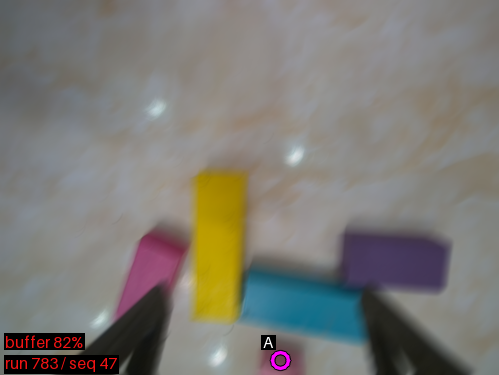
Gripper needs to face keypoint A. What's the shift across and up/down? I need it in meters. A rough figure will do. right 0.01 m, down 0.08 m
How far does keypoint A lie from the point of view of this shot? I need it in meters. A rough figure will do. 0.15 m
